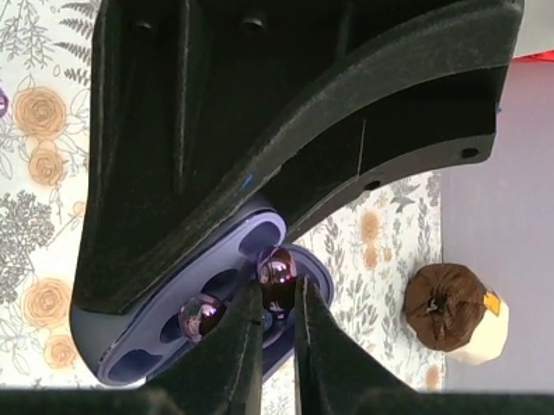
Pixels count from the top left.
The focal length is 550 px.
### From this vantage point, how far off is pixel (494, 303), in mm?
about 729 mm

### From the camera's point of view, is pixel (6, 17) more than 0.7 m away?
no

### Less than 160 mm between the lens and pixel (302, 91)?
yes

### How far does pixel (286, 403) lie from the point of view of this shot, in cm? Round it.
about 62 cm

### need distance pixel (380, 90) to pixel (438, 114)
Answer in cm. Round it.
about 5 cm

